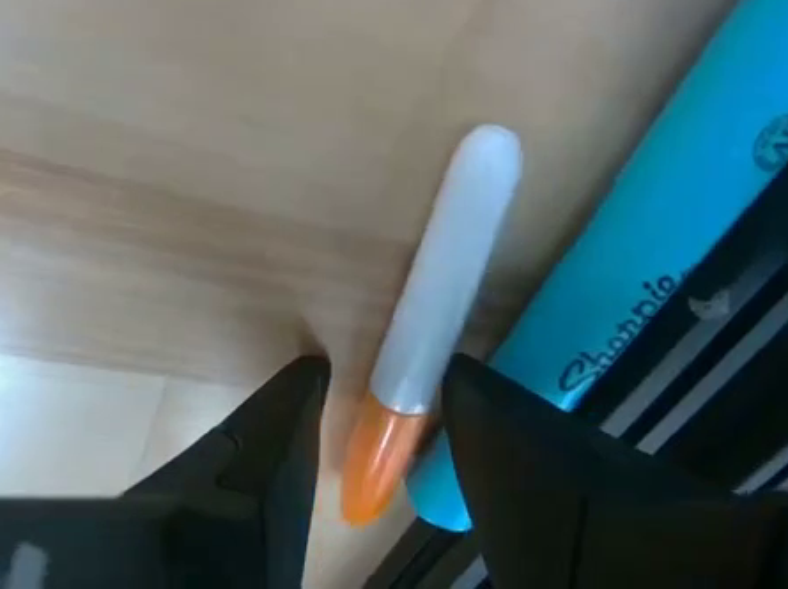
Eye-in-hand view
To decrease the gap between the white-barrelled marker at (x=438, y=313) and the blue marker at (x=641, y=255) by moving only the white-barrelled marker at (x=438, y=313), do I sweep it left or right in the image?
Right.
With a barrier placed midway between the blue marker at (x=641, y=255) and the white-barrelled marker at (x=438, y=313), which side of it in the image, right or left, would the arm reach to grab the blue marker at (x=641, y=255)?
Right.
